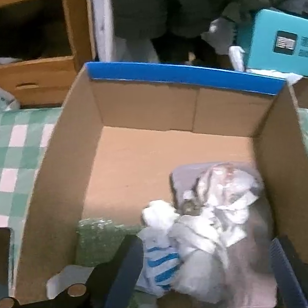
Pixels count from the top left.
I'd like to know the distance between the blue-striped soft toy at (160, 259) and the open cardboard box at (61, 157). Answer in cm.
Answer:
13.1 centimetres
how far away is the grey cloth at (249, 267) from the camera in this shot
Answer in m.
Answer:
0.198 metres
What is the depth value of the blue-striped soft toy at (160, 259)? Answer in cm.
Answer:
21.7 centimetres
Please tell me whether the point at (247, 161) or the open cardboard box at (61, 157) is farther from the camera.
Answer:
The point at (247, 161)
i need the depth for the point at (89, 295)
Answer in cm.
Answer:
7.3 centimetres
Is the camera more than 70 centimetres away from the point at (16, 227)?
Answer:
Nope
